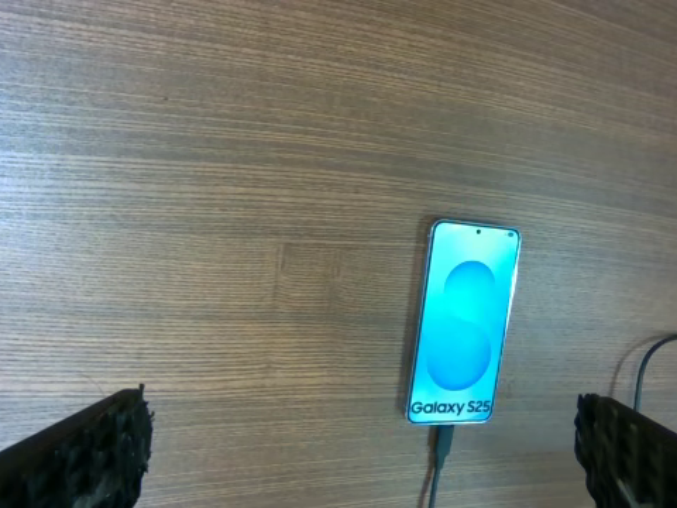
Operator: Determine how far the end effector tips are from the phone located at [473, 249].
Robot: 23.7 cm.
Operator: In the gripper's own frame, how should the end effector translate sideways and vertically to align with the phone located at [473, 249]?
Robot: 7.1 cm right / 6.4 cm down.
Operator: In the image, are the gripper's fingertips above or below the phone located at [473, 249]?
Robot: Below.
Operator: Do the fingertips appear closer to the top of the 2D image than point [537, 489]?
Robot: Yes.
